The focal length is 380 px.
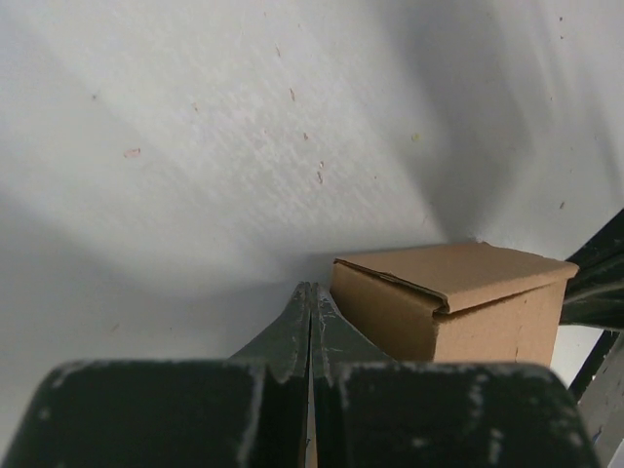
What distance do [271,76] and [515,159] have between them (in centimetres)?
14.5

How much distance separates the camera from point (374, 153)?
6.11 inches

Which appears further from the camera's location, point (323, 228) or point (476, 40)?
point (476, 40)

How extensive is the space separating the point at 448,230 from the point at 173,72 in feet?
0.457

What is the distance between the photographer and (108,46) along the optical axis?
102 millimetres

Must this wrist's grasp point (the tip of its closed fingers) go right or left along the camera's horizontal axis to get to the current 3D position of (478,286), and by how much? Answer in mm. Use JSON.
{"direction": "right", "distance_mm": 54}

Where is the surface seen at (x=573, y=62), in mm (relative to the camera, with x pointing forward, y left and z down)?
(212, -145, -98)

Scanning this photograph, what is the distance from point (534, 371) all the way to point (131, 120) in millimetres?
114

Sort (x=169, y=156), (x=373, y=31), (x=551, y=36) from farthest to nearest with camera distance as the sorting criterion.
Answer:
(x=551, y=36), (x=373, y=31), (x=169, y=156)

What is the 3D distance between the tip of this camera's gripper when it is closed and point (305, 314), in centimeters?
3.9

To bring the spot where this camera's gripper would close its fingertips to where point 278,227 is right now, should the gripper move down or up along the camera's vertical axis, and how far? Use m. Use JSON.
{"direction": "up", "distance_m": 0.021}

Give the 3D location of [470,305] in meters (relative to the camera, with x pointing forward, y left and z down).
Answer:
(0.117, -0.048, 0.021)

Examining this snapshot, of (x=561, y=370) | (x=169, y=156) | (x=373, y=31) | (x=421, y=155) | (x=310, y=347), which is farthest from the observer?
(x=561, y=370)

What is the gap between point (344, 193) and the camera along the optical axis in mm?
151

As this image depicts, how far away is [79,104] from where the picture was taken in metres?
0.102

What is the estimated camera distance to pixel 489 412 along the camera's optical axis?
0.031 metres

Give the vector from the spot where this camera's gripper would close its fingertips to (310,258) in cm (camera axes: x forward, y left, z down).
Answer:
(0.0, 0.0, -0.9)

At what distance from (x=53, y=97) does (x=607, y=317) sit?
0.227 meters

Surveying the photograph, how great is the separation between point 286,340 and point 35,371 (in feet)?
0.256

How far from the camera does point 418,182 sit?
0.561 feet

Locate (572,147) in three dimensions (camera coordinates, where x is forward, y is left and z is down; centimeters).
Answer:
(22.9, -15.6, -5.4)

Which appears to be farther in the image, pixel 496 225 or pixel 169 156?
pixel 496 225

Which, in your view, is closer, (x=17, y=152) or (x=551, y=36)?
(x=17, y=152)

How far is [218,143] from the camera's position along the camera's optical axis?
0.123 meters

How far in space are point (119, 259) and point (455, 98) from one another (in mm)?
153

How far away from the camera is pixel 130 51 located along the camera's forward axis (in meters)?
0.105

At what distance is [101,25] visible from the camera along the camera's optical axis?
0.330ft
